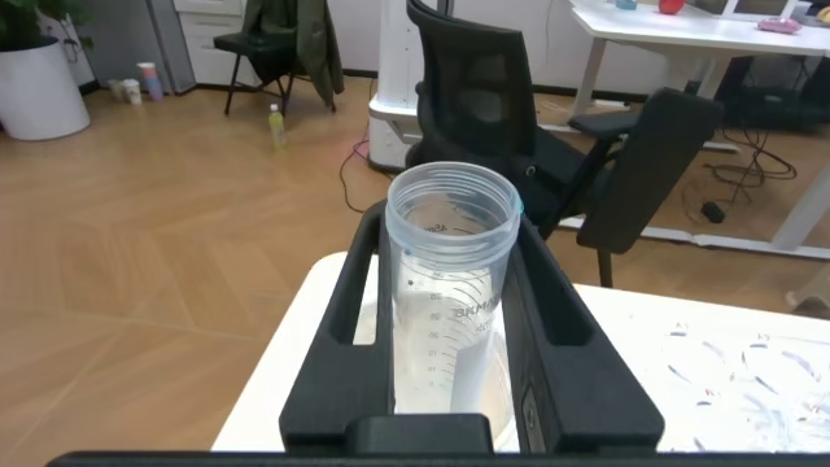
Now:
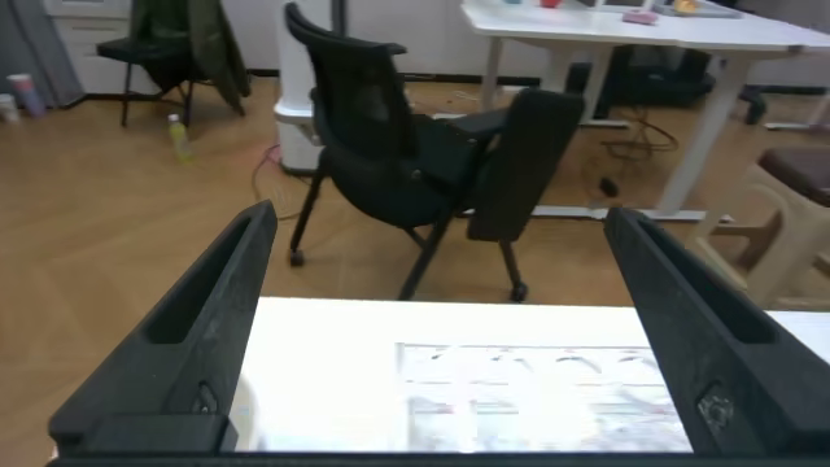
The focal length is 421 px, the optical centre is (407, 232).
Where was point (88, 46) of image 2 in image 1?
[206, 39]
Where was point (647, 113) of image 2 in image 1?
[762, 138]
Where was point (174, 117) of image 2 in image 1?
[274, 107]
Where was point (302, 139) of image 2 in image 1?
[393, 136]
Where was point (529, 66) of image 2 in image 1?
[630, 80]
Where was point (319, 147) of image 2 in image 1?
[408, 144]
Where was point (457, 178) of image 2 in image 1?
[570, 179]
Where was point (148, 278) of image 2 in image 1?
[241, 253]
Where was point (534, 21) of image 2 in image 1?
[652, 25]
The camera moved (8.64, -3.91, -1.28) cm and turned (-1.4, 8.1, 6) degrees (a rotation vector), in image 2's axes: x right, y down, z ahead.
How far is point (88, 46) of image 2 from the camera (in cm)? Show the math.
Same point in image 1: (206, 39)
Lens distortion: small
Without the rotation = (206, 39) rotated by (1.4, -8.1, -6) degrees = (102, 36)
Parallax in x = 102 - 88 = 14 px
Pixels from centre = 102 - 407 = -305 px
Depth = (focal length * move right - pixels from centre * move ahead) / parallax = (421 * 8.64 - (-305) * (-1.28)) / 14 = (3637.44 - 390.4) / 14 = 3247.04 / 14 = 231.9 cm
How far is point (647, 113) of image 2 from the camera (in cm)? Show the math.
Same point in image 1: (762, 138)
Lens distortion: small
Without the rotation = (762, 138) rotated by (1.4, -8.1, -6) degrees = (662, 106)
Parallax in x = 662 - 647 = 15 px
Pixels from centre = 662 - 407 = 255 px
Depth = (focal length * move right - pixels from centre * move ahead) / parallax = (421 * 8.64 - 255 * (-1.28)) / 15 = (3637.44 - (-326.4)) / 15 = 3963.84 / 15 = 264.3 cm
